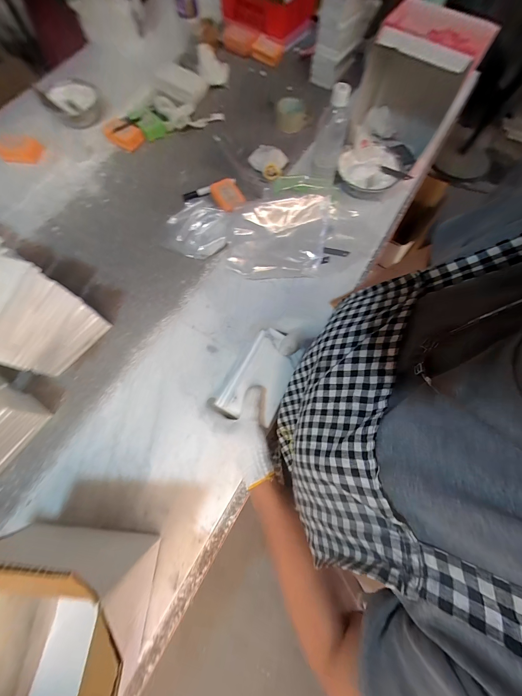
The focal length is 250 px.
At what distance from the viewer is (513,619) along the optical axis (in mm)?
120

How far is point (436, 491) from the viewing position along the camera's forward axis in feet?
0.486

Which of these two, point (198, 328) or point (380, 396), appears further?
point (198, 328)

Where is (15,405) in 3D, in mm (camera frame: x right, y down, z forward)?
(-439, 103, 448)

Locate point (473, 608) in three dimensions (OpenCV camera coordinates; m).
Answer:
(0.110, 0.134, 0.129)

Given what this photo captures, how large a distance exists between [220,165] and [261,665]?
5.824ft

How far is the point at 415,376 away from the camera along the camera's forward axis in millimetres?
192

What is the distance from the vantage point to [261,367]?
41.9cm

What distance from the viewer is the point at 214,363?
53.0 centimetres

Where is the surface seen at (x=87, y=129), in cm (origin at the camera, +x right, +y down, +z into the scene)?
(-51.7, -65.1, 74.6)

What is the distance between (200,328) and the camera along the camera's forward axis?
21.81 inches

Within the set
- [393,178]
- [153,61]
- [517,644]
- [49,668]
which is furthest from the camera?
[153,61]

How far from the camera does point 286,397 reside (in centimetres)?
33.7

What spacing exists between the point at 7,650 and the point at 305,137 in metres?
1.188

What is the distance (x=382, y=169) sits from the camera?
2.115 ft

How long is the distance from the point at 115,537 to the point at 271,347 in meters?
0.411

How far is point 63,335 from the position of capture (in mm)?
487

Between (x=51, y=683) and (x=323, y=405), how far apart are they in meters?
0.491

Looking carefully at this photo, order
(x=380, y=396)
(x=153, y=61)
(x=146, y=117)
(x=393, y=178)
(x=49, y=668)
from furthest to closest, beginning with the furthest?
(x=153, y=61) > (x=146, y=117) > (x=393, y=178) > (x=49, y=668) > (x=380, y=396)

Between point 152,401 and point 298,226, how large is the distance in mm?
510

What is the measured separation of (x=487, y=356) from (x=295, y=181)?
2.055 feet

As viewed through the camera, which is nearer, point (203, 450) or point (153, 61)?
point (203, 450)

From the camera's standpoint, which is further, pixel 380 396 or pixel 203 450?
pixel 203 450
